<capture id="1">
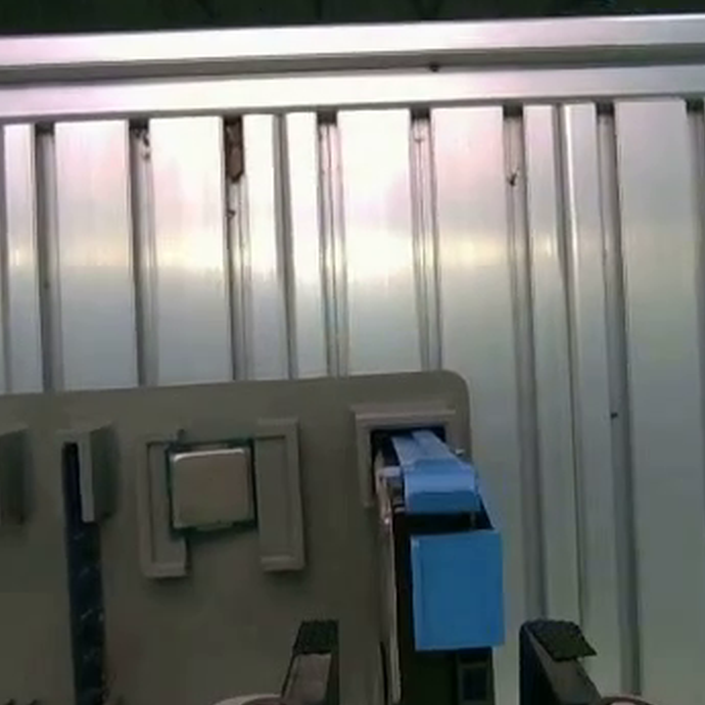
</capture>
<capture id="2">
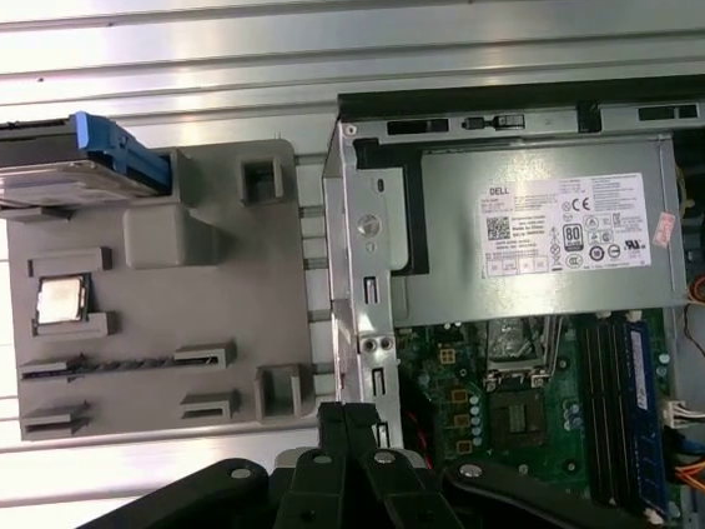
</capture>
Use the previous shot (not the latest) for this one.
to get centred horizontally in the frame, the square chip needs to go right.
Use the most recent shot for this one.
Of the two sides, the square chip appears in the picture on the right.
